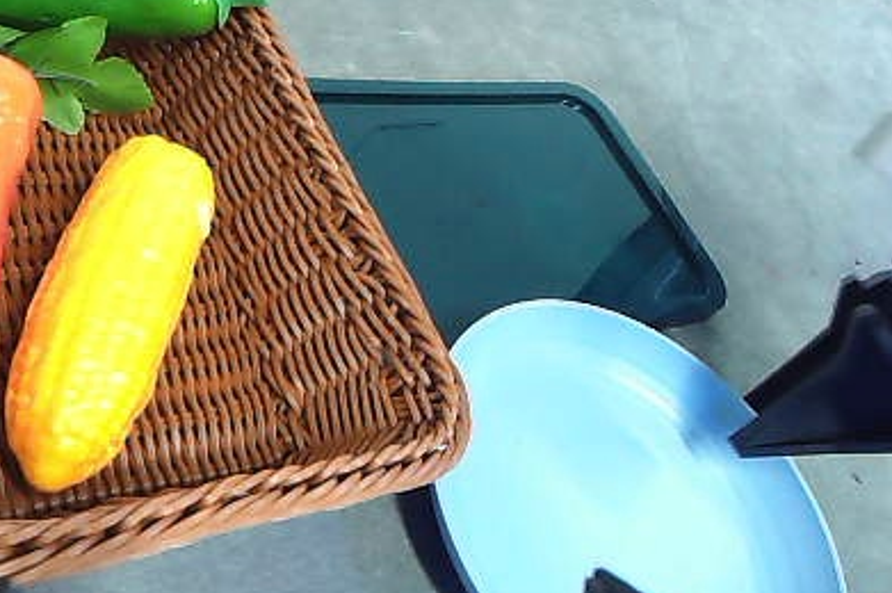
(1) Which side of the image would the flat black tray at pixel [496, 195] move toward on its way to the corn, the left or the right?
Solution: left
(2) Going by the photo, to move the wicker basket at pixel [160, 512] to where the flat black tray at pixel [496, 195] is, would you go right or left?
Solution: right
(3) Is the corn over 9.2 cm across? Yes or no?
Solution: no
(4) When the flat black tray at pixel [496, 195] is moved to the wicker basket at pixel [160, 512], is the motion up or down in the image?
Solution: down
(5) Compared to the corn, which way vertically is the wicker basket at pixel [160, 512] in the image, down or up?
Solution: down
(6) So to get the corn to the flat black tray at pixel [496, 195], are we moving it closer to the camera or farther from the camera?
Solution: farther
